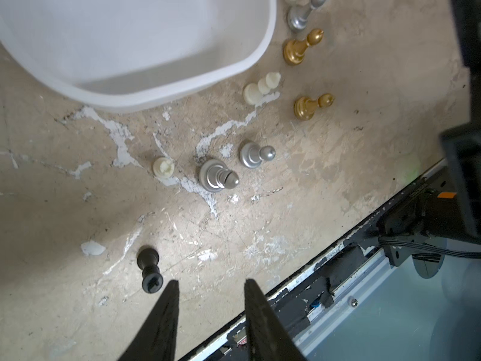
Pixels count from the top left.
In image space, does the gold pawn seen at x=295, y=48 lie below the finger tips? no
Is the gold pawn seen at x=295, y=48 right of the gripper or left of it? right
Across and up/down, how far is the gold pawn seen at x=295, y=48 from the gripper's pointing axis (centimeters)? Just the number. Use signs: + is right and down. 8.8, -10.6
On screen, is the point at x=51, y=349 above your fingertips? no
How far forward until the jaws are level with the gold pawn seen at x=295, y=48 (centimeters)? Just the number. 19.0
